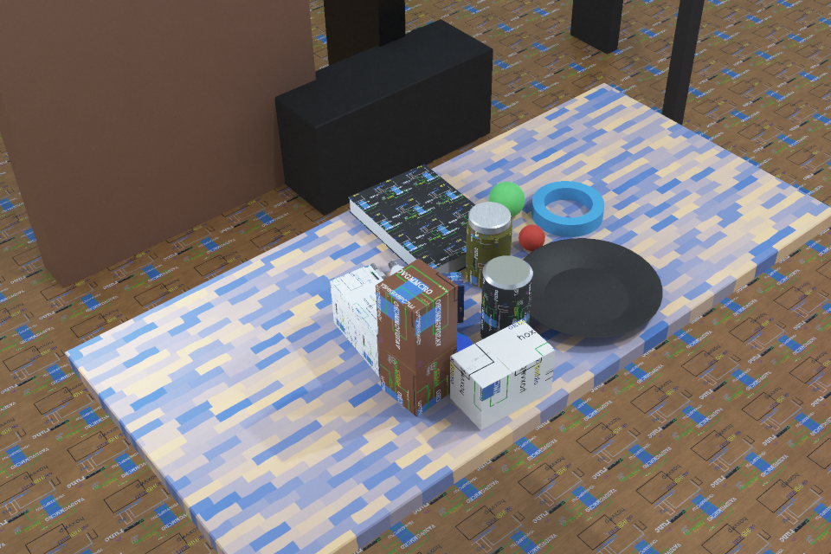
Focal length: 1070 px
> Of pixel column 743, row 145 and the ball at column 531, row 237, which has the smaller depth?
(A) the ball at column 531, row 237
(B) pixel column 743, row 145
(A)
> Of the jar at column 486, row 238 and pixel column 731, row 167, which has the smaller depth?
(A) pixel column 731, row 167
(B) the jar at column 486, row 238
(B)
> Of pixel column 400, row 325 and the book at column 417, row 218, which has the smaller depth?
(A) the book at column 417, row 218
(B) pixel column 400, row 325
(B)
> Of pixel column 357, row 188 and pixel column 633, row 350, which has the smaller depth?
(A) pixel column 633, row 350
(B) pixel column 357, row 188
(A)
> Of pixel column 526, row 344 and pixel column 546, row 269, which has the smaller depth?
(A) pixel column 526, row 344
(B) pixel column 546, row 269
(A)
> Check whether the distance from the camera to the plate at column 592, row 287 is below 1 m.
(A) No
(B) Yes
(A)
